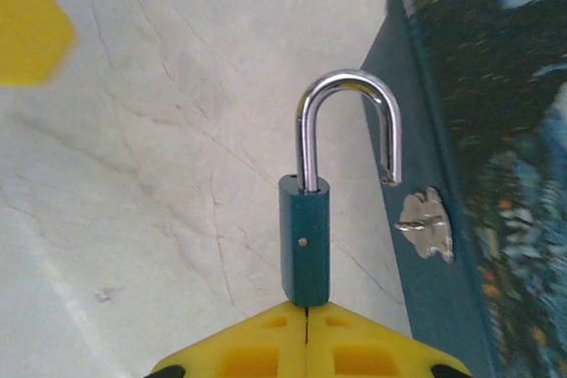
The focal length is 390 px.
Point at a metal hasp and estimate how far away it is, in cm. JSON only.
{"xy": [423, 224], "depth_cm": 13.2}
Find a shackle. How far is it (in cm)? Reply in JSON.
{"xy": [357, 80], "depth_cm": 7.3}
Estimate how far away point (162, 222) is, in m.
0.176
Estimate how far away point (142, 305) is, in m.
0.170
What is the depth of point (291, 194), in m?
0.085
